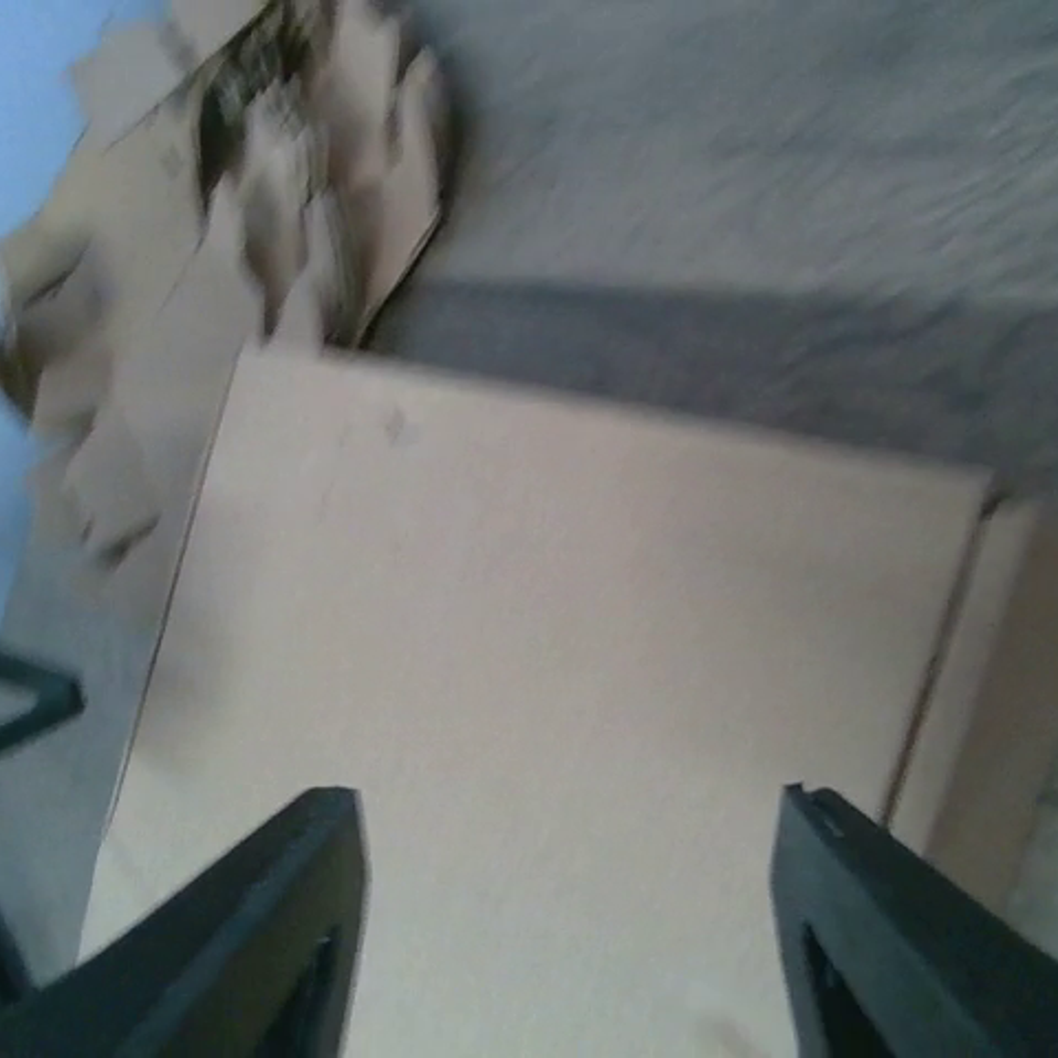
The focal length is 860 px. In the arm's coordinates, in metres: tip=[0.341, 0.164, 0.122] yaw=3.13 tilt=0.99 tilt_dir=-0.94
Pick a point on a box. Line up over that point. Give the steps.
Box: pixel (560, 640)
Going straight down, the gripper lands at: (789, 827)
Gap right in the image: about -0.046 m
Gap up in the image: about 0.033 m
Image right, in the arm's axes = (cos(yaw), sin(yaw)) = (cos(3.13), sin(3.13)) = (-1.000, 0.012)
Image up, in the arm's axes = (-sin(yaw), cos(yaw)) = (-0.012, -1.000)
Move = gap right * image right + gap up * image up = -0.046 * (-1.000, 0.012) + 0.033 * (-0.012, -1.000) = (0.046, -0.034) m
Goal = tip + move = (0.341, 0.164) + (0.046, -0.034) = (0.387, 0.130) m
Length of the move = sqrt(0.046^2 + (-0.034)^2) = 0.057 m
Lined up already (within 0.02 m)? 0.057 >= 0.02, so no
